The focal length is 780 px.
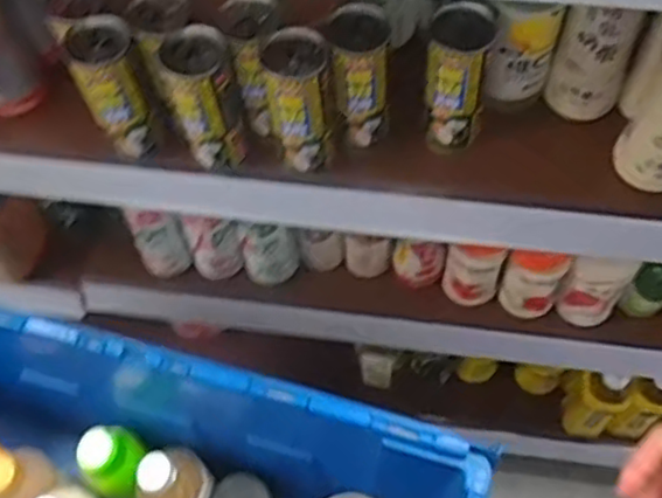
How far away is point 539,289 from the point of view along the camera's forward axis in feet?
2.867

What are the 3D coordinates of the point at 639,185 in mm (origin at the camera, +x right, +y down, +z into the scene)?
(261, -54, 658)

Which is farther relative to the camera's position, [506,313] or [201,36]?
[506,313]

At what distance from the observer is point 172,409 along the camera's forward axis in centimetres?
72.3

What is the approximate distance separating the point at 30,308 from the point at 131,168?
0.387 meters

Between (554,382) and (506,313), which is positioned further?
(554,382)

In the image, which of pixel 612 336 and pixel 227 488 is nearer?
pixel 227 488

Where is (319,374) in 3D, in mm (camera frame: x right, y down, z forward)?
(-18, 190, 1180)

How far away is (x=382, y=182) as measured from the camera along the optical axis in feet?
2.274

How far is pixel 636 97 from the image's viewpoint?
67.7 cm

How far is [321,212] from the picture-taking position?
705mm

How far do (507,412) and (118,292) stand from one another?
58.6 cm

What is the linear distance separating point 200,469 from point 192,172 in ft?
0.936

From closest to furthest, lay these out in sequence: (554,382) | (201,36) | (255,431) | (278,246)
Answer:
(201,36)
(255,431)
(278,246)
(554,382)

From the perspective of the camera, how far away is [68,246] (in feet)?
3.320

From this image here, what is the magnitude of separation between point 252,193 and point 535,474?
2.419 feet

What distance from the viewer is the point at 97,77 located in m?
0.614

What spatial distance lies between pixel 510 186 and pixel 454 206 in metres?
0.052

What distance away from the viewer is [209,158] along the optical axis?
2.242 ft

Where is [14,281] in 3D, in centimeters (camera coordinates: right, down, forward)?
(-40.2, 4.1, 99.2)

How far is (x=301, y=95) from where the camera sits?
0.608 m

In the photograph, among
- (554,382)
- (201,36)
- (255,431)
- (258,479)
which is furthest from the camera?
(554,382)

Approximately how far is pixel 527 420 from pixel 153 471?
64.5 centimetres
